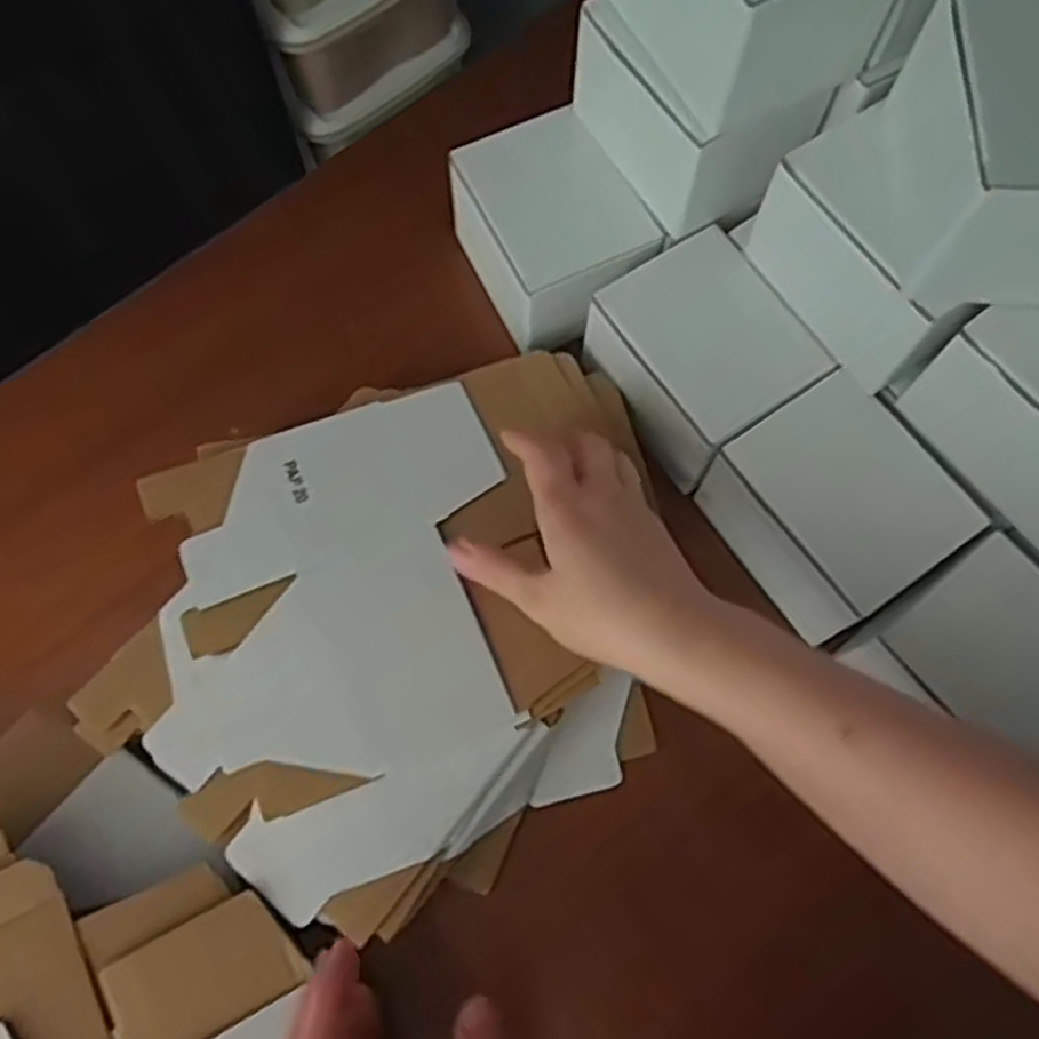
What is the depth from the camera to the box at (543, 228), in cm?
58.0
